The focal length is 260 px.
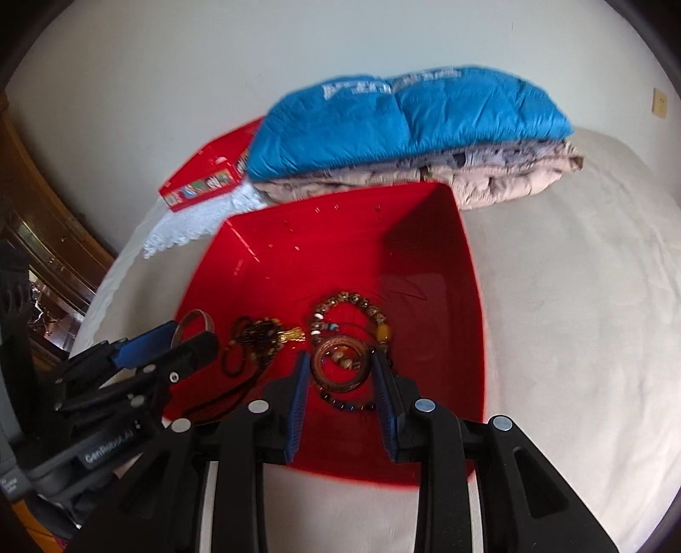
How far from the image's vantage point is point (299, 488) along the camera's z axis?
0.158 meters

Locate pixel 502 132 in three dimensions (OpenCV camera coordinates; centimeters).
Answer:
(18.9, -18.3, 22.0)

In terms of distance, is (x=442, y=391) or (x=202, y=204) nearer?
(x=442, y=391)

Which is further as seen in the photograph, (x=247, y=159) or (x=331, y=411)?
(x=247, y=159)

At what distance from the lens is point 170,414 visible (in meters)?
0.180

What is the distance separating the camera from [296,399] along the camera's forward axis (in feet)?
0.282

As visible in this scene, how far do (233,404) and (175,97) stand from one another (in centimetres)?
77.2

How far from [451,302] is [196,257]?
37.7 centimetres

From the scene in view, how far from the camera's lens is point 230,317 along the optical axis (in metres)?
0.279

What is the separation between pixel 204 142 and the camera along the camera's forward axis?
1.956 feet

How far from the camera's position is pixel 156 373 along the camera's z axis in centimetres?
9.7

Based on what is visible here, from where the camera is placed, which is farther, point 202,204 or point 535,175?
point 202,204

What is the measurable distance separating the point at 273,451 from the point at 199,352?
0.286ft

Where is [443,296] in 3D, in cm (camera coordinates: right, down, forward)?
(9.1, 0.6, 21.9)

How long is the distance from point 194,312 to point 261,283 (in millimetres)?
139

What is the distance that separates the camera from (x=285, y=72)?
425 mm

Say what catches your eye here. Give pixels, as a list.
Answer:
- wooden cabinet (38, 221)
- pale bed cover (575, 319)

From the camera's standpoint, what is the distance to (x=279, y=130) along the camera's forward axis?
330mm
